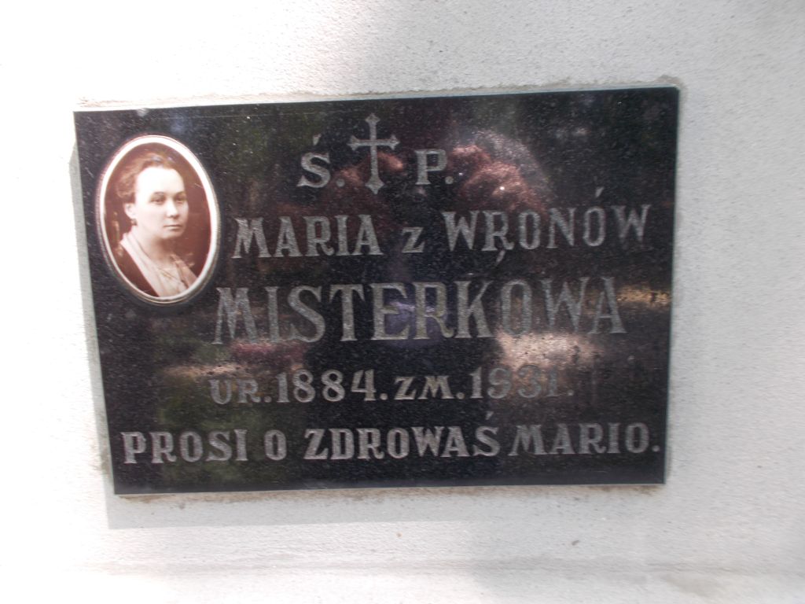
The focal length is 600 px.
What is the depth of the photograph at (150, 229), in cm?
46.7
